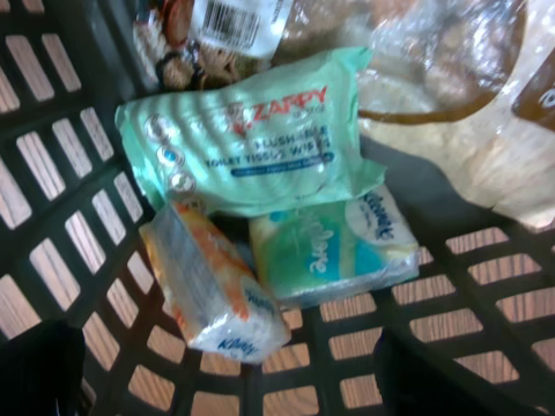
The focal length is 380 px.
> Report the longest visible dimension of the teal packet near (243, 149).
About 11.2 centimeters, I think.
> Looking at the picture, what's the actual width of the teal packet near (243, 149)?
About 6.5 centimeters, judging by the image.
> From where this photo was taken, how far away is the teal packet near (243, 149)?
Close to 17.5 centimeters.
